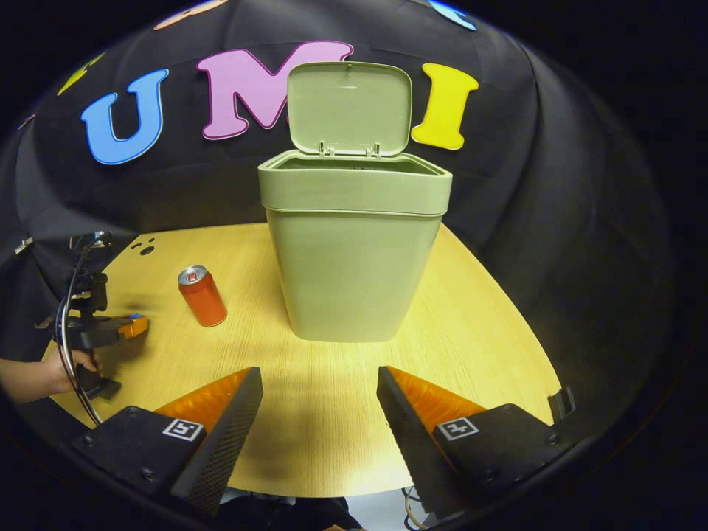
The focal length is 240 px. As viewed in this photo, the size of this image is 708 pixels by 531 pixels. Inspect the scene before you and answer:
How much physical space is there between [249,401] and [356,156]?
1.222ft

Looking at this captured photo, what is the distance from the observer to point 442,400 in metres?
0.096

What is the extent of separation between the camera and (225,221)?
2.043 feet

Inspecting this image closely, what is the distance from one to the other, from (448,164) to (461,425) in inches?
25.55

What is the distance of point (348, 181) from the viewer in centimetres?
19.2

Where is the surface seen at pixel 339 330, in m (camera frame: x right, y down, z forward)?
(-0.019, 0.106, 0.331)

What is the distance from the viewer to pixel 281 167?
27.5 centimetres

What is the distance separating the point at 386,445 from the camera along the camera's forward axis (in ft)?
0.694

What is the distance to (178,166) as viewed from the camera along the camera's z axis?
0.435m

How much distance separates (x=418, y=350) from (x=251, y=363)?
256mm

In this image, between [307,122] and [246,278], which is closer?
[307,122]

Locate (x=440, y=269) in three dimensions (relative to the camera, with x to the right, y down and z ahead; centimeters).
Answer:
(19.8, 0.9, 51.6)

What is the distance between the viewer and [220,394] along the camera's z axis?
9.2 centimetres

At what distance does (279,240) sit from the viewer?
237mm

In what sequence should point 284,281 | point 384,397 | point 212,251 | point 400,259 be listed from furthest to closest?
point 212,251 > point 284,281 > point 400,259 > point 384,397

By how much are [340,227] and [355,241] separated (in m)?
0.023

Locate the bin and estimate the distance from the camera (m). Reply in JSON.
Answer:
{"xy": [352, 251], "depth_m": 0.242}

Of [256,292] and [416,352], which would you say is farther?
[256,292]
